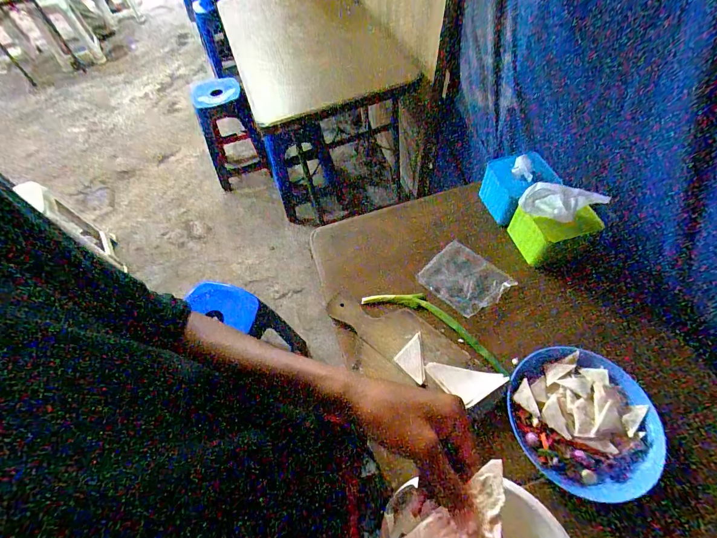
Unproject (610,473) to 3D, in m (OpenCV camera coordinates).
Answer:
(0.379, 0.308, 0.513)

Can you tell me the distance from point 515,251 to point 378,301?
0.316 meters

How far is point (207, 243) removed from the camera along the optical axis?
5.800 feet

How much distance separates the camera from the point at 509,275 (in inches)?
27.79

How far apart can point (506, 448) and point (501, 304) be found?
25.9cm

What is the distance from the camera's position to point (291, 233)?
1.652m

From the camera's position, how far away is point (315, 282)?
1507 millimetres

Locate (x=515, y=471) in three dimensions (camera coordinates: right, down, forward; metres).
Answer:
(0.241, 0.311, 0.524)

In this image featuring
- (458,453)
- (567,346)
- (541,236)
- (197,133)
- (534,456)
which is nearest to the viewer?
(458,453)

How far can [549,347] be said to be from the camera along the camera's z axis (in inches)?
23.81

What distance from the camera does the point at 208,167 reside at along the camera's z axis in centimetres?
200.3

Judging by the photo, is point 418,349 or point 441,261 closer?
point 418,349

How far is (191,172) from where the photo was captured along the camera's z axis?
1993 mm

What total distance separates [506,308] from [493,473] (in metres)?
0.472

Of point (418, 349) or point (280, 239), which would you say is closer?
point (418, 349)

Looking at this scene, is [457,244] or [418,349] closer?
[418,349]

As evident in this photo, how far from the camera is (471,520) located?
237 millimetres

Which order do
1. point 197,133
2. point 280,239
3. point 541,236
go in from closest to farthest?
1. point 541,236
2. point 280,239
3. point 197,133

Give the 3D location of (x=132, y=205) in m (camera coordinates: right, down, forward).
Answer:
(-1.304, -0.364, 1.962)

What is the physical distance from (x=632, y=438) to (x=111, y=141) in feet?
9.572

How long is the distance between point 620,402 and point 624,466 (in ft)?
0.303

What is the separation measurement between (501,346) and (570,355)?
0.370 feet

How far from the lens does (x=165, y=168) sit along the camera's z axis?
6.669ft
